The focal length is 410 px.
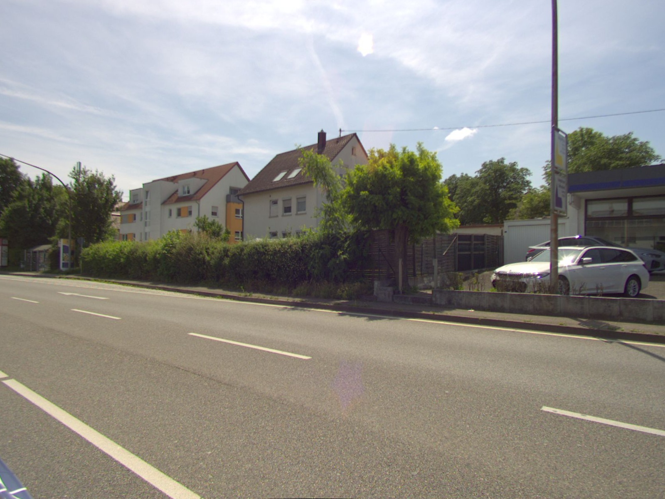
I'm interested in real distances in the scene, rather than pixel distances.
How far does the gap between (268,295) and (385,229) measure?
177 inches

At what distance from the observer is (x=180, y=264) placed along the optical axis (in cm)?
1957

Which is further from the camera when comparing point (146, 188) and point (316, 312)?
point (146, 188)

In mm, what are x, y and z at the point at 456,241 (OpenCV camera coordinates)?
(5004, -309, 16982)

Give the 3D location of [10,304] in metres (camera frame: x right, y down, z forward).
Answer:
(-10.67, 1.78, 13.26)

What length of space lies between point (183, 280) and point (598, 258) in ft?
54.9

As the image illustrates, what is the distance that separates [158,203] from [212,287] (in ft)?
135

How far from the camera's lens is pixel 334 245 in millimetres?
13099

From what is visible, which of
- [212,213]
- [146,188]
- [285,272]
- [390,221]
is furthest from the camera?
[146,188]

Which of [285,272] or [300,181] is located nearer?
[285,272]

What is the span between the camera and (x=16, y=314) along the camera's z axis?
1084cm

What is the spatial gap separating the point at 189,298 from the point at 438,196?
9002 mm

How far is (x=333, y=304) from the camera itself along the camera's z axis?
444 inches

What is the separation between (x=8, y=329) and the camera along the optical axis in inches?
333

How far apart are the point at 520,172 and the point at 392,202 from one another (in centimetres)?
3712

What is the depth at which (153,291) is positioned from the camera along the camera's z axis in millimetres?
18943

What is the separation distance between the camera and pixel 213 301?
1361 centimetres

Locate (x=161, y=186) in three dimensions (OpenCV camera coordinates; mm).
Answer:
(-22684, -8153, 53788)

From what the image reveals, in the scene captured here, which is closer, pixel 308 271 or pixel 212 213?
pixel 308 271

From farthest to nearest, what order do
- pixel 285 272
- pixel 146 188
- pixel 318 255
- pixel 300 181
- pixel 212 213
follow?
pixel 146 188 > pixel 212 213 > pixel 300 181 > pixel 285 272 > pixel 318 255

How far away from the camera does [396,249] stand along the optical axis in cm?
1242

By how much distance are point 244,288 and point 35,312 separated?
6.83 metres

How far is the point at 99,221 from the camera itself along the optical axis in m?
37.6
